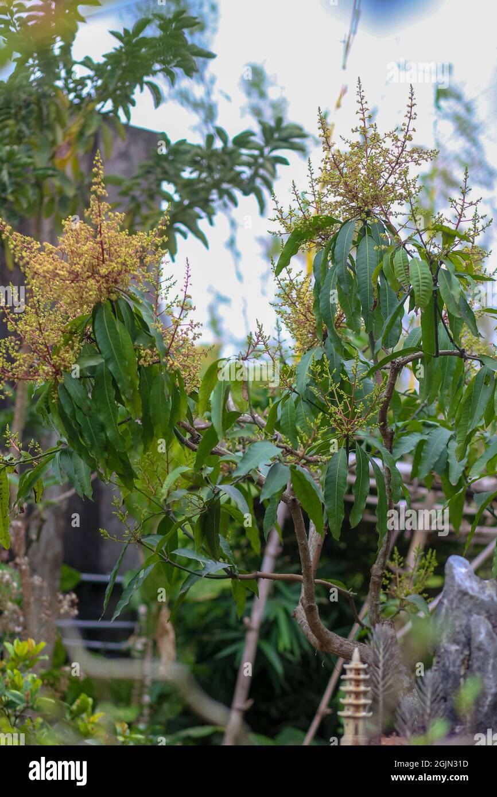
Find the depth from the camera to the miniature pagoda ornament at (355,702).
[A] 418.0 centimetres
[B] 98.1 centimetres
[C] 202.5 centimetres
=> C
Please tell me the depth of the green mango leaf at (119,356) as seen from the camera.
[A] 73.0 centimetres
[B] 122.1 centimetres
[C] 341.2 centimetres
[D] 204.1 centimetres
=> D
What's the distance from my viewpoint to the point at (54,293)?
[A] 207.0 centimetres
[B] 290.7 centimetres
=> A
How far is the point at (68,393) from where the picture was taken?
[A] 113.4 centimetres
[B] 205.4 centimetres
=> B
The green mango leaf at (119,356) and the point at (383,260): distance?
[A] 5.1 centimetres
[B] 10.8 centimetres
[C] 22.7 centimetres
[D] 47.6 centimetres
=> D
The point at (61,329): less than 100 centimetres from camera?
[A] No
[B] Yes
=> A
